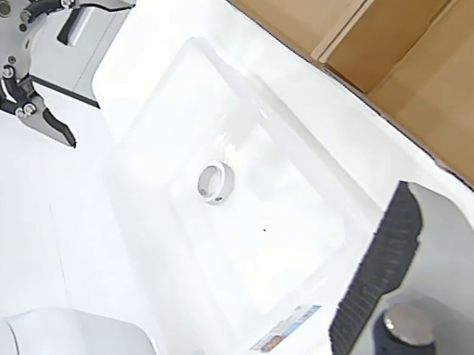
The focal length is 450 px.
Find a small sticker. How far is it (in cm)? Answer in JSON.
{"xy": [282, 330], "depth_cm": 33.3}
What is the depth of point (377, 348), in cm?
7.2
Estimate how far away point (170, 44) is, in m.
0.700
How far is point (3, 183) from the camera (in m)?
3.906
